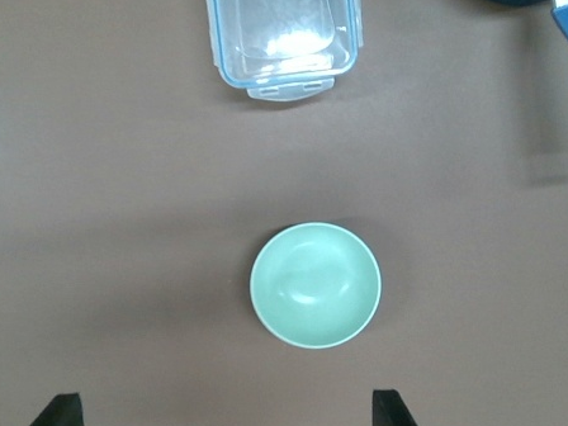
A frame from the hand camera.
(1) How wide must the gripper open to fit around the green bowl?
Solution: About 14.0 cm
